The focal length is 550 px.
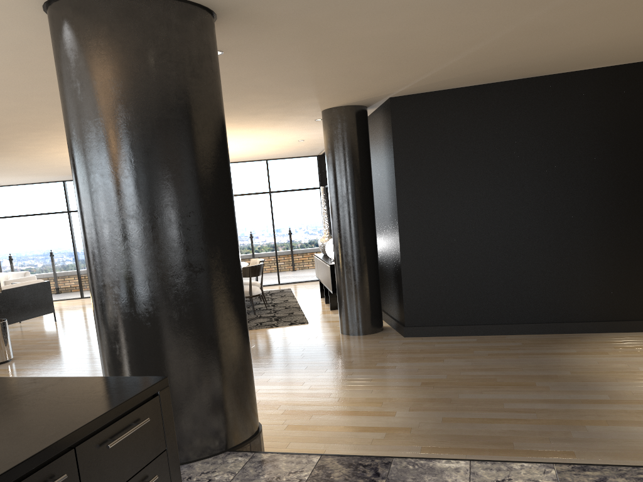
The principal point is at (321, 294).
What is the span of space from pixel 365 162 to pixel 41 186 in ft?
30.3

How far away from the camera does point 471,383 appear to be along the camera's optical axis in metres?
4.74

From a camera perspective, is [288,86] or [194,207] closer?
[194,207]

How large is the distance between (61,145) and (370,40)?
5215 millimetres

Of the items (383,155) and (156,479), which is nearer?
(156,479)

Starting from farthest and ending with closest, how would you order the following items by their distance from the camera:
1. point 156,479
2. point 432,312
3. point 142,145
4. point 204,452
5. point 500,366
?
point 432,312
point 500,366
point 204,452
point 142,145
point 156,479

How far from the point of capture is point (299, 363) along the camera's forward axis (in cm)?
582

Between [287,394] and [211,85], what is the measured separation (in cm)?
273

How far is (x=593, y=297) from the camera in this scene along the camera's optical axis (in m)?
5.94

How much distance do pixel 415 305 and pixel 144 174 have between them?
4.16 m

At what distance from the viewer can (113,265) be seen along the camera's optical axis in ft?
9.68

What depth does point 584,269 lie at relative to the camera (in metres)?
5.91

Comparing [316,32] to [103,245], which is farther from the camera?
[316,32]

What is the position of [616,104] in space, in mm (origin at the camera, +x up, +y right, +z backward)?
(1907, 2971, -5574)

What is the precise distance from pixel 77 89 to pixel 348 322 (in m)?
4.56

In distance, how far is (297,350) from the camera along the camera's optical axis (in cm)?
638

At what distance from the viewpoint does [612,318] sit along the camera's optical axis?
592 centimetres

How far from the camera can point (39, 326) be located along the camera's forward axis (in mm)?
9690

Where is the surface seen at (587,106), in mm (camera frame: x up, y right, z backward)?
(1914, 2710, -5649)

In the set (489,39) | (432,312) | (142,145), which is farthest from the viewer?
(432,312)

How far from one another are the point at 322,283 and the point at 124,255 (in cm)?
659

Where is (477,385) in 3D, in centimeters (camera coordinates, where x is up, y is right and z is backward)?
(-77, 132, -468)

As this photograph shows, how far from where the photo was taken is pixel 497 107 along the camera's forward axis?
5872 mm
